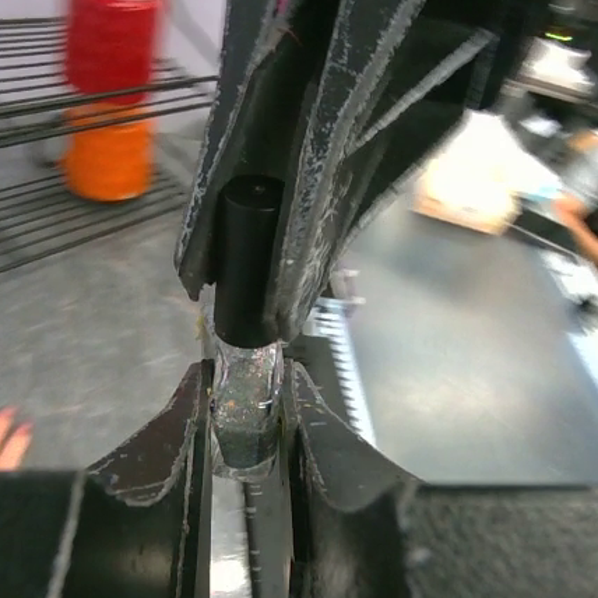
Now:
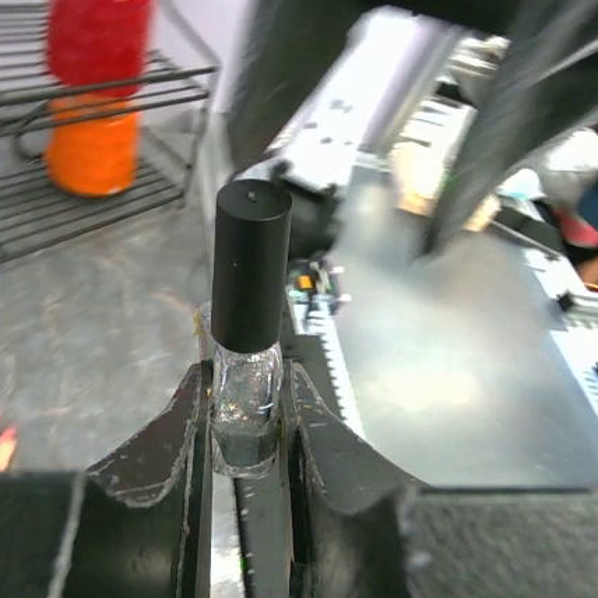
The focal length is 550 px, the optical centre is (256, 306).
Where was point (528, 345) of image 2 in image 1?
[547, 349]
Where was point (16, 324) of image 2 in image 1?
[32, 325]
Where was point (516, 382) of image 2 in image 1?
[533, 385]
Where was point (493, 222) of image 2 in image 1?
[513, 226]
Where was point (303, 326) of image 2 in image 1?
[314, 327]
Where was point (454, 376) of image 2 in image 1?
[469, 379]
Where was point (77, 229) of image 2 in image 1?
[93, 234]
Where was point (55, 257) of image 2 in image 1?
[71, 261]
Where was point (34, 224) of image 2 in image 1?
[51, 228]
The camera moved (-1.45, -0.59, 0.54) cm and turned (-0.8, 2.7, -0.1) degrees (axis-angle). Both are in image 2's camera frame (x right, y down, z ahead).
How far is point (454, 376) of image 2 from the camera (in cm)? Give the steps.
Match in image 1: (469, 379)
Lens distortion: small
Without the rotation = (469, 379) rotated by (0.8, -2.7, 0.1) degrees = (439, 370)
Disparity in x = 439 - 454 = -15 px
Pixels from centre = 439 - 256 = 183 px
Depth = (focal length · move right - pixels from centre · move ahead) / disparity = (550 · (-1.45) - 183 · 0.54) / (-15) = (-797.5 - 98.82) / (-15) = -896.32 / (-15) = 59.8 cm
